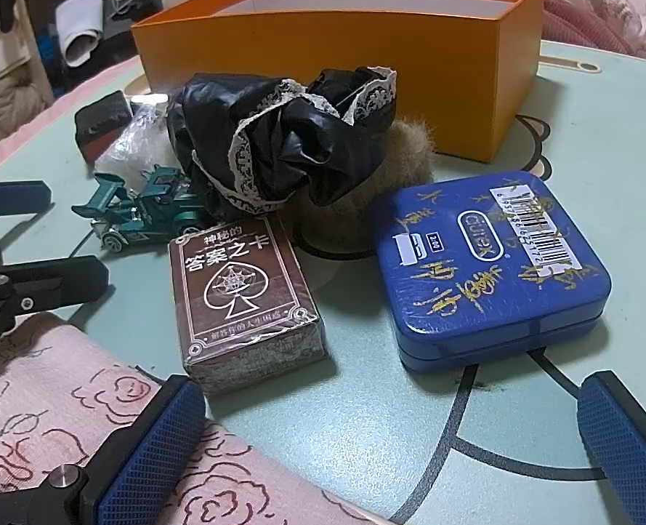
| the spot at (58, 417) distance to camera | 4.1 inches |
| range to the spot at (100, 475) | 2.8 inches |
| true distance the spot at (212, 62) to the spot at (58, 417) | 7.6 inches |
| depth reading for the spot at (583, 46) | 12.4 inches |
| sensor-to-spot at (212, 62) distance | 8.9 inches |
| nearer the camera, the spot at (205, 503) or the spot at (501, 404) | the spot at (205, 503) |
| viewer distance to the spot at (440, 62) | 6.5 inches |
